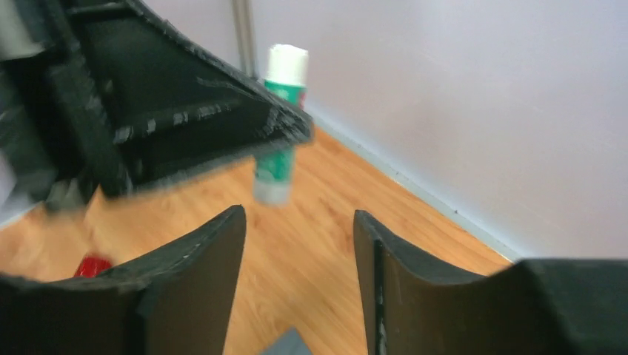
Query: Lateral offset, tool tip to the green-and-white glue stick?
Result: left 0.2 inches
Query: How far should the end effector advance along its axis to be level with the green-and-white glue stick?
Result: roughly 1.5 inches
